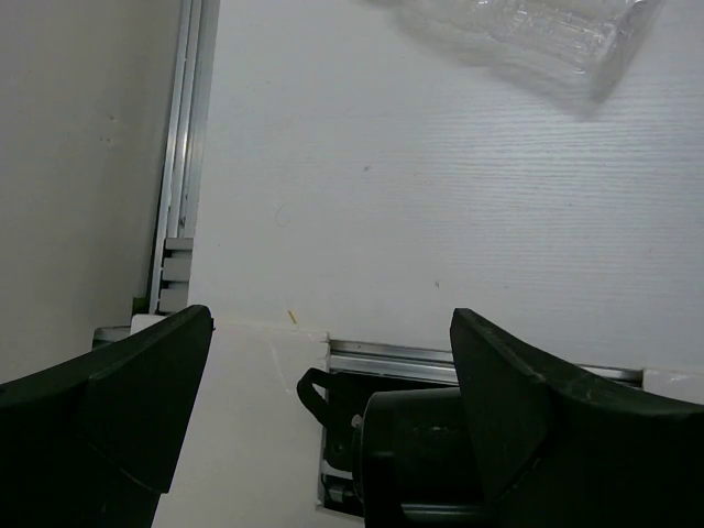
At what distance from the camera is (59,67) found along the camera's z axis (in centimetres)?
35.1

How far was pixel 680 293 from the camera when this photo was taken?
0.854 ft

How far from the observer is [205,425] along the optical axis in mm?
352

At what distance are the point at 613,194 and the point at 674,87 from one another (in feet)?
0.249

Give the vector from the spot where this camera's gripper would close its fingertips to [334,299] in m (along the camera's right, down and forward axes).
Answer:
(-0.001, 0.007, 0.182)

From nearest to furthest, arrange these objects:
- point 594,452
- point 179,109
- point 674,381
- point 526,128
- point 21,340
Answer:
point 594,452, point 674,381, point 526,128, point 21,340, point 179,109

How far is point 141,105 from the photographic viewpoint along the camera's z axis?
426 millimetres

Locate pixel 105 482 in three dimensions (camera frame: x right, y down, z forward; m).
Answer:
(-0.049, 0.044, 0.087)

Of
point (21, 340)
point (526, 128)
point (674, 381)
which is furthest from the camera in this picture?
point (21, 340)

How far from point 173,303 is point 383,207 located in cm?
21.5

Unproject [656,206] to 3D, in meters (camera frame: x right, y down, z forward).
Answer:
(0.196, -0.039, 0.268)

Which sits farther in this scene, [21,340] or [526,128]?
[21,340]

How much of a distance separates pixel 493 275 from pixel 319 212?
139mm

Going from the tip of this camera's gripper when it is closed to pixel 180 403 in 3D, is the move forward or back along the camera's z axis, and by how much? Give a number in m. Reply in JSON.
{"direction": "back", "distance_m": 0.024}

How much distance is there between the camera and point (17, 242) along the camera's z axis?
32.8 centimetres

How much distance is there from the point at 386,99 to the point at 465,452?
26.1 cm

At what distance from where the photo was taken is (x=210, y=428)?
350mm

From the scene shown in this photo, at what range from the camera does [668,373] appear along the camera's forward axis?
256 millimetres

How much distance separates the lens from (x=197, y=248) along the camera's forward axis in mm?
378

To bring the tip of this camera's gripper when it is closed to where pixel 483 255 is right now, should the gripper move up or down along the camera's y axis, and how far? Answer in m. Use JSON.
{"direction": "up", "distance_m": 0.025}

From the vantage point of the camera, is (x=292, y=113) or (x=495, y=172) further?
(x=292, y=113)

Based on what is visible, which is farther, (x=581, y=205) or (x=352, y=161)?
(x=352, y=161)

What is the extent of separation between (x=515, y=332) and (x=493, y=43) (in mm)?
207

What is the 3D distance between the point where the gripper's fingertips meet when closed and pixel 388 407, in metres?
0.062

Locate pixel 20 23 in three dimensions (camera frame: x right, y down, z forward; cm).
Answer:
(-24.3, -18.4, 32.2)

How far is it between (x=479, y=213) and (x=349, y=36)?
18.0 centimetres

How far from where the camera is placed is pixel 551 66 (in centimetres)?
29.5
